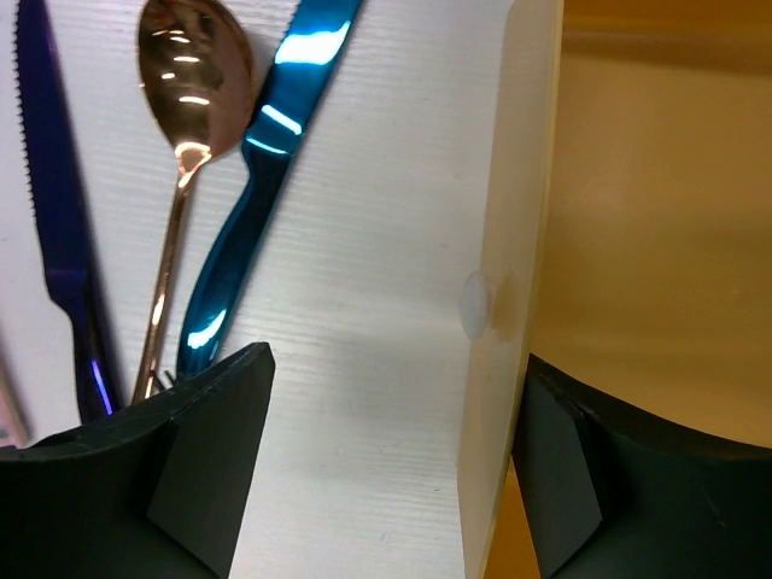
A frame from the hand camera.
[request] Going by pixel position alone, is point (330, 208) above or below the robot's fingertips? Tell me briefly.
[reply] Point (330, 208) appears above the robot's fingertips in the picture.
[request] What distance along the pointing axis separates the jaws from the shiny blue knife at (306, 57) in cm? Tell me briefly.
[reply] 8.1 cm in the pointing direction.
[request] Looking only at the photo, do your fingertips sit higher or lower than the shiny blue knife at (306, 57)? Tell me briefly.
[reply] The fingertips are lower in the photo.
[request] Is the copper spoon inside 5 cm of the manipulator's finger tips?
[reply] No.
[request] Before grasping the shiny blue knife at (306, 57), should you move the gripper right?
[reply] No.
